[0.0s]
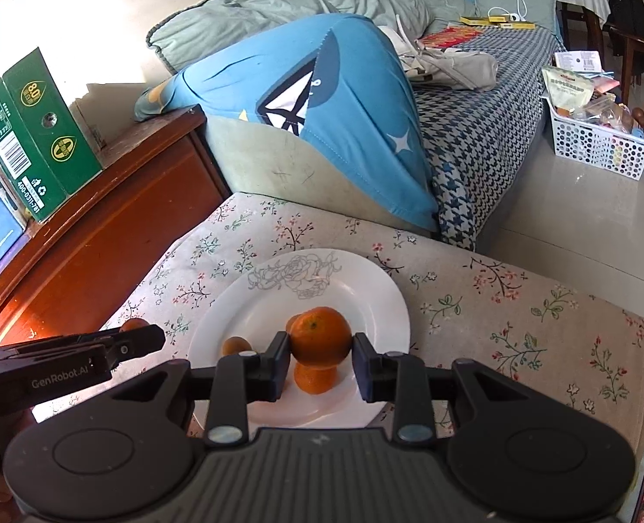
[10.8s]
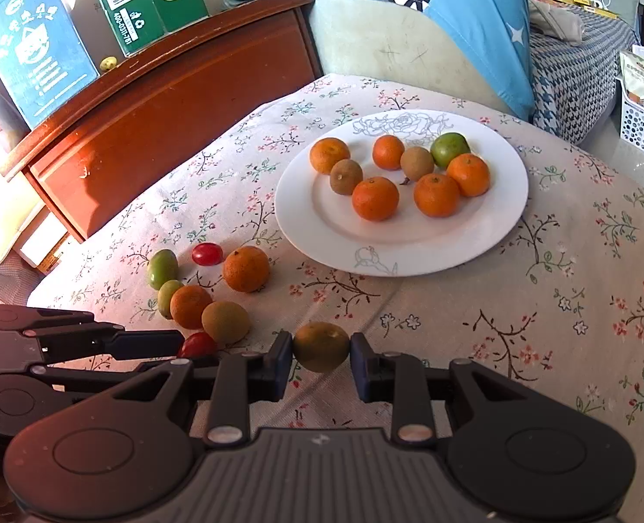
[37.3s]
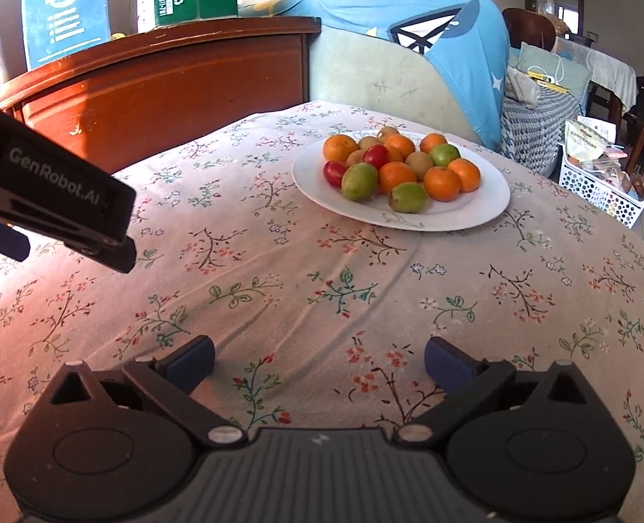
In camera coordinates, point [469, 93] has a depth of 33.1 centimeters.
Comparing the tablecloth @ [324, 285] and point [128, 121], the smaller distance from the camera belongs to the tablecloth @ [324, 285].
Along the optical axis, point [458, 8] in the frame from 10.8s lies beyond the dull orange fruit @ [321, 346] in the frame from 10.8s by 9.1 centimeters.
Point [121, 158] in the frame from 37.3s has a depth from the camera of 34.8 centimeters.
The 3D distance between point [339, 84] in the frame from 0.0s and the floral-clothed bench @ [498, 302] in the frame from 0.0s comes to 22.1 centimeters.
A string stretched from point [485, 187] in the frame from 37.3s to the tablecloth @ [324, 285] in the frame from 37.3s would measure 18.3 centimeters.
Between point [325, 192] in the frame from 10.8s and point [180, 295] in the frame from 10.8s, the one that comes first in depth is point [180, 295] in the frame from 10.8s.
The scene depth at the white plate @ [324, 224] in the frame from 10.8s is 23.7 centimeters.
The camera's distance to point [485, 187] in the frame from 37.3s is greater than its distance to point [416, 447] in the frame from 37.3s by 21.1 centimeters.
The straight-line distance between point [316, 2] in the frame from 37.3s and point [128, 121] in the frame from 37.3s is 36.0 centimeters.
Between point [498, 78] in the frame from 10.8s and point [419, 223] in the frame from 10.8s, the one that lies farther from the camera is point [498, 78] in the frame from 10.8s.
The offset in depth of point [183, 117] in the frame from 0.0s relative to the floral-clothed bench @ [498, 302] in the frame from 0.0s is 16.2 centimeters.
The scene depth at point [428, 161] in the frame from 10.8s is 22.7 centimeters.
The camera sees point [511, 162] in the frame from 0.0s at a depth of 58.4 centimeters.
